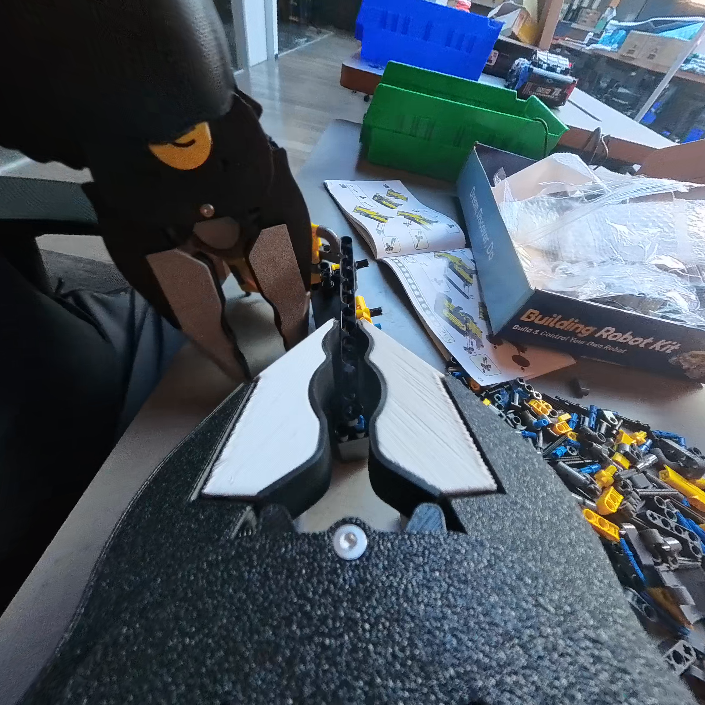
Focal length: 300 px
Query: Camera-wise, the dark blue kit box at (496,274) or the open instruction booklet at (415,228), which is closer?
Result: the dark blue kit box
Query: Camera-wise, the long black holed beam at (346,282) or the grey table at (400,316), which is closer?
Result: the long black holed beam
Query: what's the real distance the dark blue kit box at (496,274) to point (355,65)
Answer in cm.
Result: 59.5cm
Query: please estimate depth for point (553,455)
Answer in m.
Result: 0.211m
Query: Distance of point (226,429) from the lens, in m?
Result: 0.078m
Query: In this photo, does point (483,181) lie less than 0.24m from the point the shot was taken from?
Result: no
